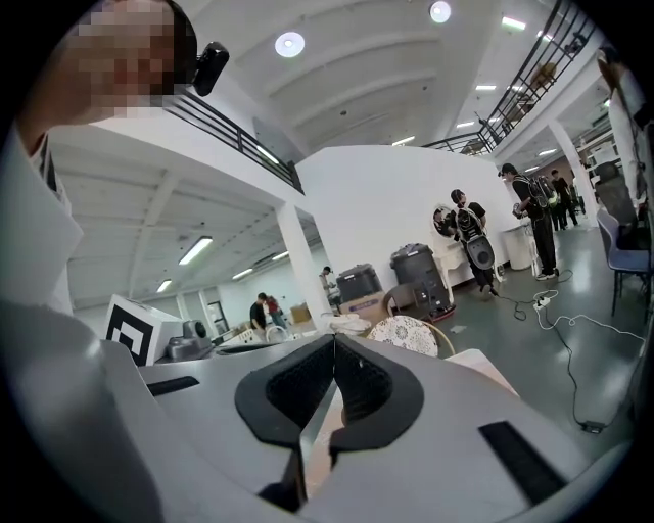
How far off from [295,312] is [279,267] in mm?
1724

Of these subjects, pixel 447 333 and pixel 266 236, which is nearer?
pixel 447 333

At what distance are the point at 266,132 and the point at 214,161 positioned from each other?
154.18 inches

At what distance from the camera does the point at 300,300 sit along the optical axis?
534.0cm

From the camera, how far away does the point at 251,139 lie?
194.0 centimetres

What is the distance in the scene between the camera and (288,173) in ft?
10.122

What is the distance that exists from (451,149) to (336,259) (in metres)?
5.018

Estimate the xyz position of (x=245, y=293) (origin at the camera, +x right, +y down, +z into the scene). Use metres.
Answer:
(-3.435, 1.332, 5.655)

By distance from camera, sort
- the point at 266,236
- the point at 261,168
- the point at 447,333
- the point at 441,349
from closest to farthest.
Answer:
the point at 441,349
the point at 447,333
the point at 261,168
the point at 266,236

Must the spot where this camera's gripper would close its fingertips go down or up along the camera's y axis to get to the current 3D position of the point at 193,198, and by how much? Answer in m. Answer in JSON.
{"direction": "up", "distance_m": 0.821}

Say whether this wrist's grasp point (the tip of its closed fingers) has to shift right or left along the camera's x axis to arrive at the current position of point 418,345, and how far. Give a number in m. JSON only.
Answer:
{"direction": "right", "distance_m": 0.485}

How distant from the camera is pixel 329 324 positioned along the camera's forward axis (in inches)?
54.41

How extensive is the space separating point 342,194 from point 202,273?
15.349 ft

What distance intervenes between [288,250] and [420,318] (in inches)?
71.40

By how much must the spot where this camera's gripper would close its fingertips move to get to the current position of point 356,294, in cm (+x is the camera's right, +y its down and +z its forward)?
(33.8, 40.8, 192.9)

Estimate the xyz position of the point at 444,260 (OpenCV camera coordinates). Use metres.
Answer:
(1.685, 0.008, 2.020)

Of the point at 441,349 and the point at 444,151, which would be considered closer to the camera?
the point at 441,349

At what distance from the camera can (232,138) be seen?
60.20 inches

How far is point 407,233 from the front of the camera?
251.3 centimetres

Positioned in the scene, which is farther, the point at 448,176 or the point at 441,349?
the point at 448,176

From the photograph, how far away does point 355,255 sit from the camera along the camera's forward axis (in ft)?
9.092

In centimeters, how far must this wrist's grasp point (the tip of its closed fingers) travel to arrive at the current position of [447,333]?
200.8

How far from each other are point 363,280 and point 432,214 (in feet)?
5.802

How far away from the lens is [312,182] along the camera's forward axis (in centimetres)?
294.7

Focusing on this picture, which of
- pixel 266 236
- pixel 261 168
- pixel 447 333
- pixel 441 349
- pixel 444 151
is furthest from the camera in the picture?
pixel 266 236

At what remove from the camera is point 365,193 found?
2.670 meters

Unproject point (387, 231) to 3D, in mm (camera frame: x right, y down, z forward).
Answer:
(989, -513, 2602)
